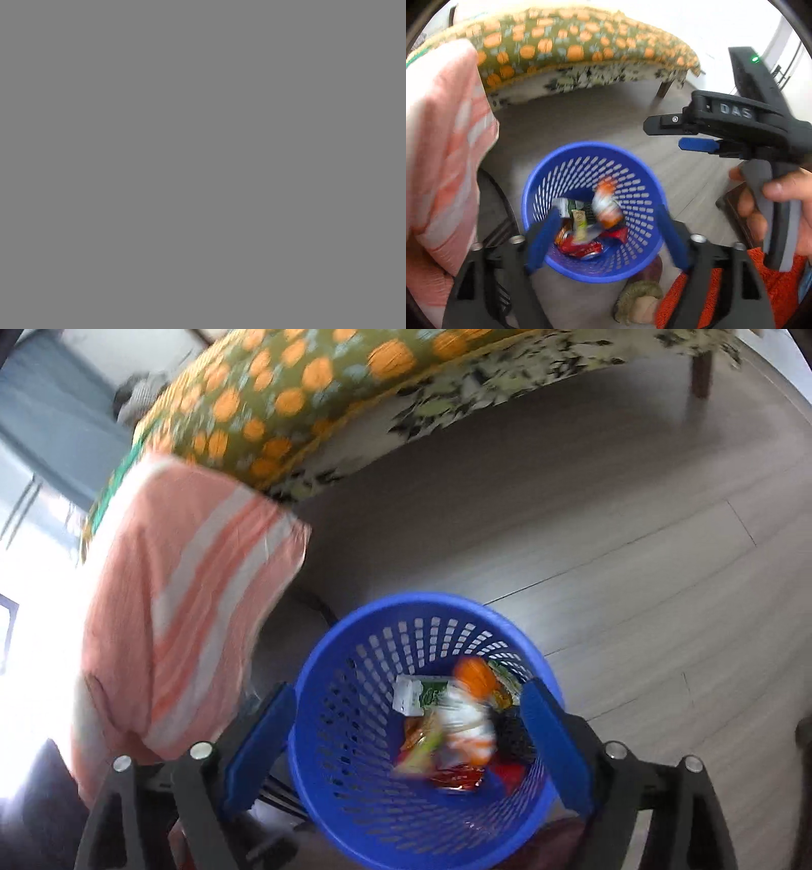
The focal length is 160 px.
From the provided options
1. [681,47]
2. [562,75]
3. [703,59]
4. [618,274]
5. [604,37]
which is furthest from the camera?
[703,59]

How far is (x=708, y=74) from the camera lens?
3.595 ft

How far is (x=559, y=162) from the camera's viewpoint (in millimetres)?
287

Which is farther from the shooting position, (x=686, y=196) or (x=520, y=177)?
(x=686, y=196)

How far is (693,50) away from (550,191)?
1079 mm

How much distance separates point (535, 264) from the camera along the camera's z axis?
63mm

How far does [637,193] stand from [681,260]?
28.3 cm

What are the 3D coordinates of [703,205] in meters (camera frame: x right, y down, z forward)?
(0.445, 0.169, 0.622)

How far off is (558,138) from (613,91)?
509 millimetres

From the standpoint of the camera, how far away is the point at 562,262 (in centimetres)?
22.3

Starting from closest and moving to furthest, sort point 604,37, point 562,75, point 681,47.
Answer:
point 604,37 → point 562,75 → point 681,47

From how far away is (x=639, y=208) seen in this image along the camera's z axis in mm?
349

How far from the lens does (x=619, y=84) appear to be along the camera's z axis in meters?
0.951

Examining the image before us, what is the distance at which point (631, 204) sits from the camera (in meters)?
0.371

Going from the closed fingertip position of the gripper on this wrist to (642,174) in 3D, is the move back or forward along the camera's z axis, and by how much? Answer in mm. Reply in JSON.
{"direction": "forward", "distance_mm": 181}

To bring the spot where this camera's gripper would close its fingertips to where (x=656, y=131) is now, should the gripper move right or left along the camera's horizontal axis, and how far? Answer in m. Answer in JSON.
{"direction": "right", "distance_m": 0.043}

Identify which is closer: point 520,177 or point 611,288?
point 611,288

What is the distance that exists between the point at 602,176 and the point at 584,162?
0.225 feet

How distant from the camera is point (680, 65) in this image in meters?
0.606

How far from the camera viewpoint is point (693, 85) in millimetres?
1306

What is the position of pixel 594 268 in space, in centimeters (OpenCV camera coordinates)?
(-2.7, 18.7, 24.9)

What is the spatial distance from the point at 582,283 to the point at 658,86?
4.482ft

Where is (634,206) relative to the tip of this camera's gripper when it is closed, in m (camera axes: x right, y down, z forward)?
(0.062, 0.055, 0.235)

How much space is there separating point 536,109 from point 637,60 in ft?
1.649

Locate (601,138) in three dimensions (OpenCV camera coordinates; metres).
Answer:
(-0.031, -0.133, 0.651)

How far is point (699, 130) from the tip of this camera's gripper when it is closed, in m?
0.096

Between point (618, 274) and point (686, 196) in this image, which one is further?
point (686, 196)
